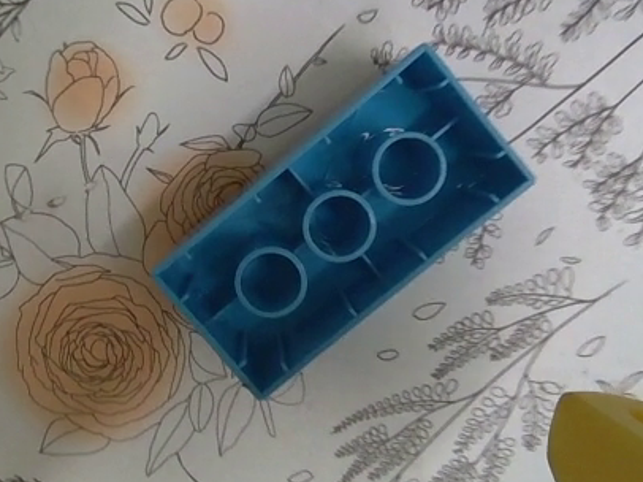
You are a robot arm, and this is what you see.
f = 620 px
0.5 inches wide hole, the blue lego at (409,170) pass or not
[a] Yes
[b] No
b
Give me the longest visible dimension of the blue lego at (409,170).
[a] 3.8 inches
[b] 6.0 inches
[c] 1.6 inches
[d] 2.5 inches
d
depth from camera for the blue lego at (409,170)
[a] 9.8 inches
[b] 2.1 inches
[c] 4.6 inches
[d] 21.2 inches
c
